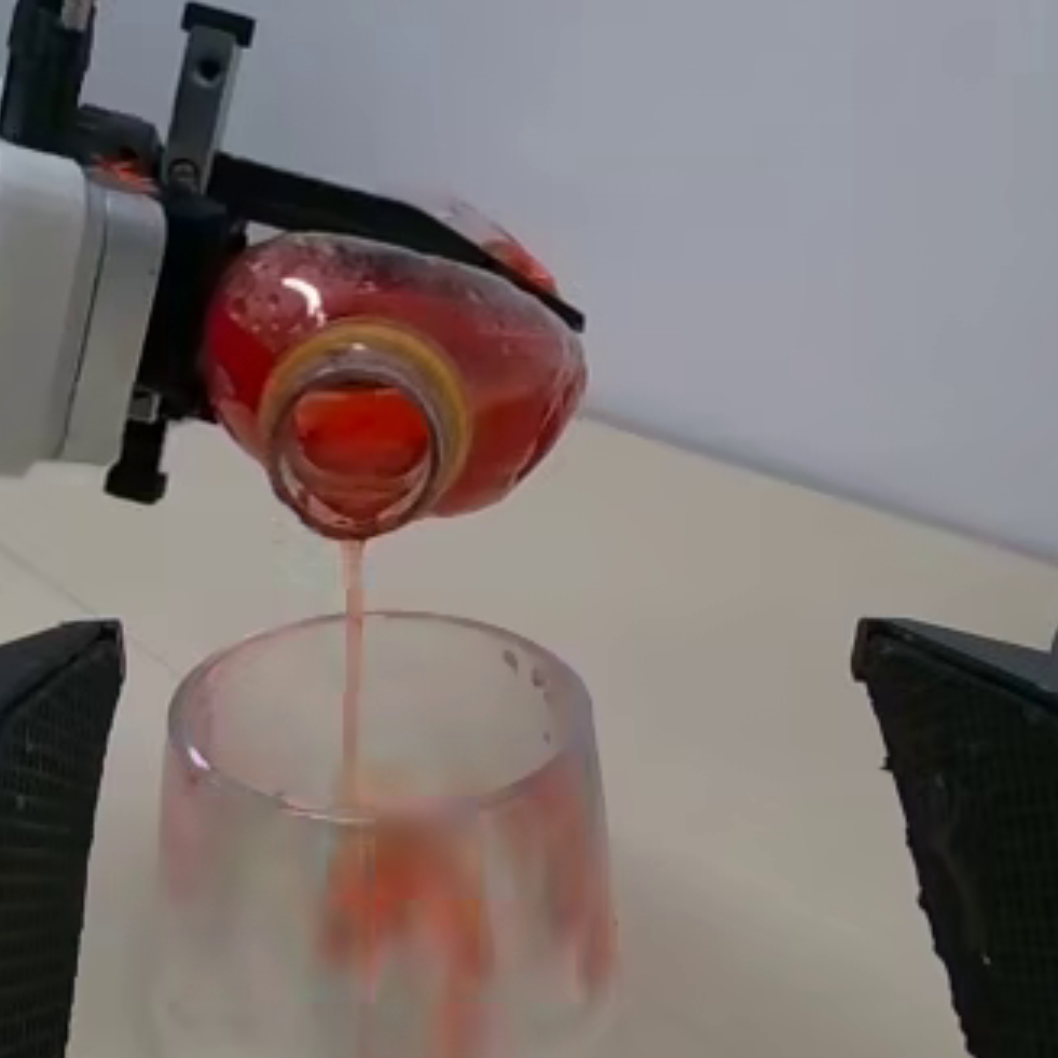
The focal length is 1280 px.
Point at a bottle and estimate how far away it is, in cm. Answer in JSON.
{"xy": [399, 383], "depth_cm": 18.2}
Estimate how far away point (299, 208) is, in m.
0.232
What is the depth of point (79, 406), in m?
0.213
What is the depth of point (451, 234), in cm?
23.6
